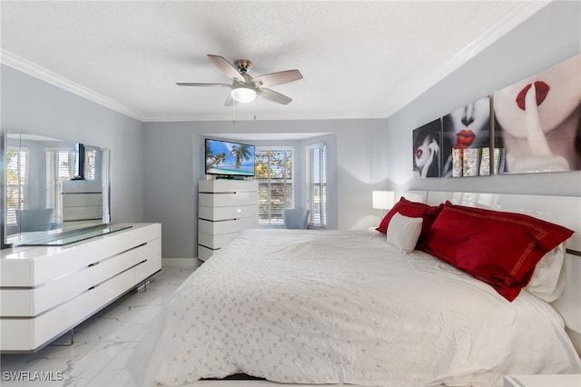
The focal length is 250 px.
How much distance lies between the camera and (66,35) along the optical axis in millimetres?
1989

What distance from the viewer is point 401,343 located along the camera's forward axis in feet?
3.99

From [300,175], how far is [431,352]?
4054 mm

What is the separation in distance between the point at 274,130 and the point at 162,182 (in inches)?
82.1

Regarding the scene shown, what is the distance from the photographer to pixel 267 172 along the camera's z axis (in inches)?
202

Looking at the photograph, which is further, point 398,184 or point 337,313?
point 398,184

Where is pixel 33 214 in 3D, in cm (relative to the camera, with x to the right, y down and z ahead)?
(-238, 20, 234)

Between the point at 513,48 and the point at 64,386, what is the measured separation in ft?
12.6

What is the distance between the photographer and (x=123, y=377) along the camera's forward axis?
70.3 inches

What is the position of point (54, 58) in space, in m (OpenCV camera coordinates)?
(-2.17, -1.24, 2.33)

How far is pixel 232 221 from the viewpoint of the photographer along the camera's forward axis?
4.23 metres

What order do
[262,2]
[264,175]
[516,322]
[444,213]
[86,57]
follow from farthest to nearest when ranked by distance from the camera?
[264,175] → [86,57] → [444,213] → [262,2] → [516,322]

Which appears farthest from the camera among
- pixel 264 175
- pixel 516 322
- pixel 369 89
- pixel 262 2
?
pixel 264 175

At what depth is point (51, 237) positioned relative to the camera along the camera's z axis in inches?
96.6

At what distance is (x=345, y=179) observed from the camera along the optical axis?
13.6 ft

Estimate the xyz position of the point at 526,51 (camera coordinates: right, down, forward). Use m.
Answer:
(1.53, -0.92, 1.64)

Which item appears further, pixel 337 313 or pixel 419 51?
pixel 419 51

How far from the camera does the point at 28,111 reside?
7.97ft

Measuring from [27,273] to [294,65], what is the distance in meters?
2.73

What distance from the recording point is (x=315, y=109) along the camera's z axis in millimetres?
3932

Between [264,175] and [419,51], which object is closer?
[419,51]

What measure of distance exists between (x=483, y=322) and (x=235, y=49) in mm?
2515

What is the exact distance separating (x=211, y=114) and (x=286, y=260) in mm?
3150
